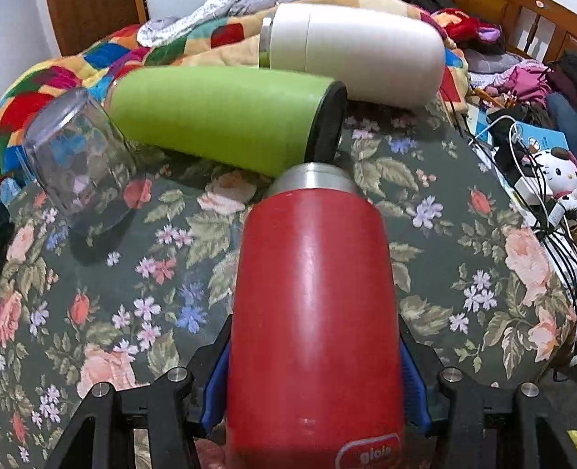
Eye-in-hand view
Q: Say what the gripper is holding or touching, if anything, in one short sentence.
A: The gripper's jaws are around a shiny red cylindrical container.
Q: What's the 3D distance the red cup seen at (315, 329) to the white cup seen at (355, 55) in inches? Roughly is fine. Just the number.
A: 7
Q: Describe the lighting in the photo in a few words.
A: Fairly soft indoor light
Q: Estimate the camera's range to the white cup seen at (355, 55). Give it in inches. Roughly is fine. Just the number.
A: 6
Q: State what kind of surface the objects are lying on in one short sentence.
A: They are lying on dark grey fabric with a floral print.
Q: What's the distance to point (525, 126) from the camera position in inches? Roughly is fine. Just the number.
A: 18
Q: Find the real distance, not the image one, between point (538, 283) and point (525, 126). Give it in inches. Roughly is fine. Just the number.
A: 24
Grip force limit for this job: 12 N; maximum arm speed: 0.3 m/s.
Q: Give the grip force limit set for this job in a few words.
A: 12 N
